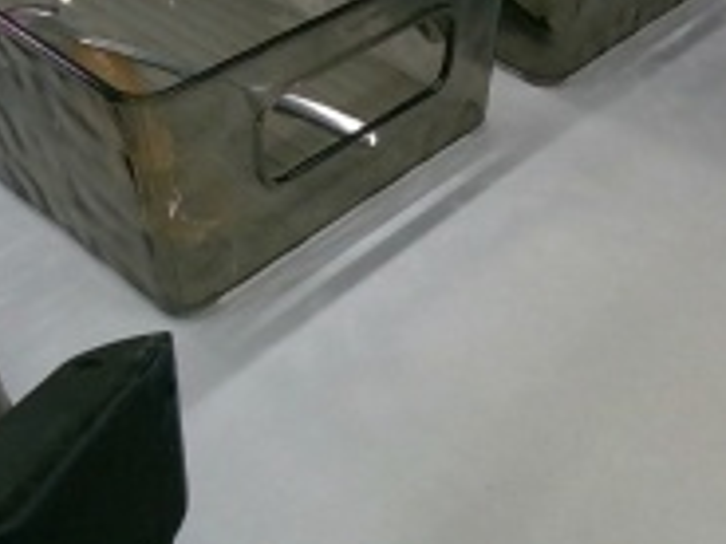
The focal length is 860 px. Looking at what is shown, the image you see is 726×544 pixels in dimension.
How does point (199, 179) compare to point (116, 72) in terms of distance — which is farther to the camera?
point (116, 72)

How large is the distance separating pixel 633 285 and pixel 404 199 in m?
0.08

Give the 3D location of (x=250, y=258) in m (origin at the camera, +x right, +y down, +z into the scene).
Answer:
(-0.033, -0.004, 0.264)

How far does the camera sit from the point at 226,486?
0.716 ft

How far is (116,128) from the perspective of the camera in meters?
0.22

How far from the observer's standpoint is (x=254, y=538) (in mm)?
208

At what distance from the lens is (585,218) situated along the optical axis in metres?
0.29

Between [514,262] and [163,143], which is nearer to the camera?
[163,143]

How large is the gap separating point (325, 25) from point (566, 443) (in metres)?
0.13

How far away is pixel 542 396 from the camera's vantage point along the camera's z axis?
23.8cm

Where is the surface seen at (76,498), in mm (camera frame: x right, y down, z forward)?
(-24, 19, 73)

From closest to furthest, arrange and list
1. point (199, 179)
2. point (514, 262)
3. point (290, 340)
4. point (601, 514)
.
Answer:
1. point (601, 514)
2. point (199, 179)
3. point (290, 340)
4. point (514, 262)

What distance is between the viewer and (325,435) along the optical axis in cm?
22.9

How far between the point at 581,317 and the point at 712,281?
0.05m

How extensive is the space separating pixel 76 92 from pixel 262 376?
88mm

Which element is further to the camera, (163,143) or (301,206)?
(301,206)

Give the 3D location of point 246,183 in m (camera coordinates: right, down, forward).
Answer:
(-0.032, -0.025, 0.245)

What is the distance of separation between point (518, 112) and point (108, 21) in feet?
0.59

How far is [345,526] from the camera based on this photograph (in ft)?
0.69

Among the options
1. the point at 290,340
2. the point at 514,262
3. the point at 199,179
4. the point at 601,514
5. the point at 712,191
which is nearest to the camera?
the point at 601,514

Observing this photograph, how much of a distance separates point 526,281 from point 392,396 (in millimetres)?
64

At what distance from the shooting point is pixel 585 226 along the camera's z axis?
291 mm

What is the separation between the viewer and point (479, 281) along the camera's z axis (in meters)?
0.27
